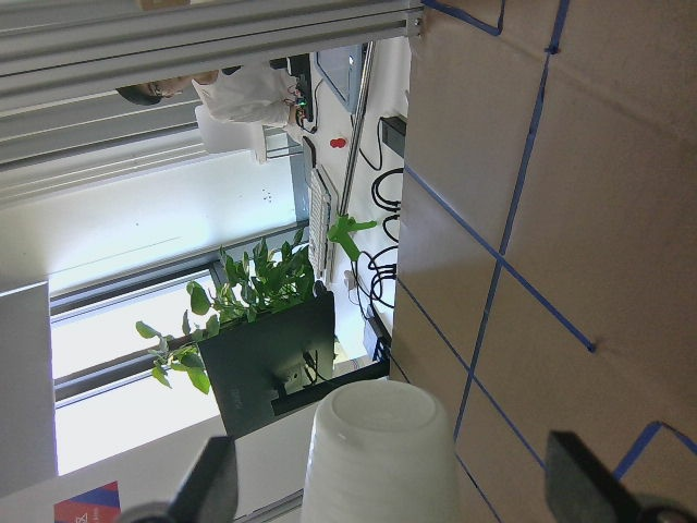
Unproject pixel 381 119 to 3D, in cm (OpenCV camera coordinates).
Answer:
(4.9, -25.4, 91.9)

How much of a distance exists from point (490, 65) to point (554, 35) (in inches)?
3.71

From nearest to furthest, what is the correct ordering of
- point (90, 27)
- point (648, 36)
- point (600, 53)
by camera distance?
point (648, 36)
point (600, 53)
point (90, 27)

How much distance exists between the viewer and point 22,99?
0.480 m

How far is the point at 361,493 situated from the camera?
166 mm

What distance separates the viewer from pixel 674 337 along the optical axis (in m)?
0.431

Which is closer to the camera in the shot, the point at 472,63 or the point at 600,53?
the point at 600,53

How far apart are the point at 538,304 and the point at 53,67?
0.564 metres

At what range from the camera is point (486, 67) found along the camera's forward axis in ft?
1.780

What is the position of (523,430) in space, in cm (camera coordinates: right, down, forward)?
(23.7, 24.2, 70.6)

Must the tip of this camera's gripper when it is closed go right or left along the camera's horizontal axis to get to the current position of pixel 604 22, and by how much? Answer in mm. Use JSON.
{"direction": "right", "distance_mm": 189}

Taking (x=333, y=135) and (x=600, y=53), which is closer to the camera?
(x=600, y=53)

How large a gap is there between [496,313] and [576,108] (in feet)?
1.009

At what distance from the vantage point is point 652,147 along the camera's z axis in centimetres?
39.6

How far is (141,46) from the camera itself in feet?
1.632

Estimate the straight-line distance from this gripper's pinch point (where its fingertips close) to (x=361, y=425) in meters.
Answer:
0.028

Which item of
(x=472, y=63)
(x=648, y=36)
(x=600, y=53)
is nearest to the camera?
(x=648, y=36)

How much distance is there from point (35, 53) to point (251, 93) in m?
1.150

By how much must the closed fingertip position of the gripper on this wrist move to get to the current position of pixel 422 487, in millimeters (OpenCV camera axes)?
(12, 17, 10)

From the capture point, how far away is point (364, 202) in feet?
3.767

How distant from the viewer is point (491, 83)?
1.782 feet

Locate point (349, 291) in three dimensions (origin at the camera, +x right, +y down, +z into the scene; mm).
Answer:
(-16, 96, 1459)

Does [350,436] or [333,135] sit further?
[333,135]

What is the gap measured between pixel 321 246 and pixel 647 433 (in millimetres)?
1099

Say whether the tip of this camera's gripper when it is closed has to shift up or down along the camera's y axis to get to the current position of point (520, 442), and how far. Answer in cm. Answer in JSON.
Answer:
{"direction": "down", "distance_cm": 20.6}

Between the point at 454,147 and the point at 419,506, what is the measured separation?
0.538 metres

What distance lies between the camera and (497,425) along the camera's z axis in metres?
0.773
